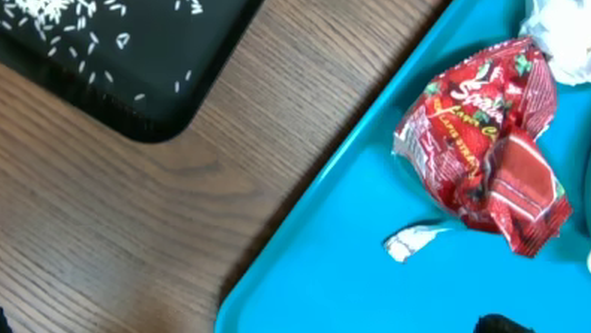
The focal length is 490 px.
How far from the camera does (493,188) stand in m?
0.28

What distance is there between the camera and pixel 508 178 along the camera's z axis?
0.28 metres

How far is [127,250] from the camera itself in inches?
11.58

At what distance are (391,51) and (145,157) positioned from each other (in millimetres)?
162

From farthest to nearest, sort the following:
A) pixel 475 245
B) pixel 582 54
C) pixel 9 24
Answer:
pixel 475 245, pixel 582 54, pixel 9 24

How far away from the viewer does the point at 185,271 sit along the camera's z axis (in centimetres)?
30.2

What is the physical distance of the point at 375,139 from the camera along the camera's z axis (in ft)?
0.99

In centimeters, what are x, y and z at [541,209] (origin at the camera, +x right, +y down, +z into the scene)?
(13.7, 2.4, 28.9)

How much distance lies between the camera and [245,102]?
291 mm

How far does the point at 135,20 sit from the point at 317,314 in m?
0.21

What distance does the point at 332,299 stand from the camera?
1.032ft

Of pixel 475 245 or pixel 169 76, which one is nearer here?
pixel 169 76

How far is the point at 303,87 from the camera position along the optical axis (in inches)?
11.60

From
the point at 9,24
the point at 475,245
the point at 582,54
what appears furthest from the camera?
the point at 475,245

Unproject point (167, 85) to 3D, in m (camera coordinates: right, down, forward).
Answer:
(-0.076, -0.048, 0.280)

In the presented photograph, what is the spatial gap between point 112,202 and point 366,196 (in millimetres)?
157

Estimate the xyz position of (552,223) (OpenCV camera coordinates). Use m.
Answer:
(0.145, 0.032, 0.292)

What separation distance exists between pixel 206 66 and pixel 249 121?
0.04m

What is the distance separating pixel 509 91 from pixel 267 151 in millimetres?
143

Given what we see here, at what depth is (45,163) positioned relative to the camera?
279 millimetres

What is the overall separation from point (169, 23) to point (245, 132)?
7.8 cm

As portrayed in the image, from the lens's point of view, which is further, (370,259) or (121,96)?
(370,259)
